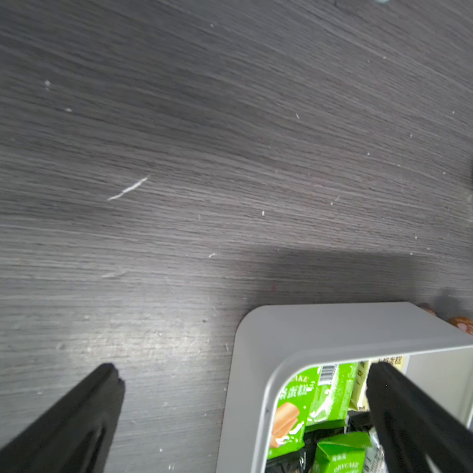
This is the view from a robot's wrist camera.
Relative to the gripper, how far over to the left or right is the storage box at pixel column 325, row 329? A rough figure will do.
Answer:
Right: 2 in.
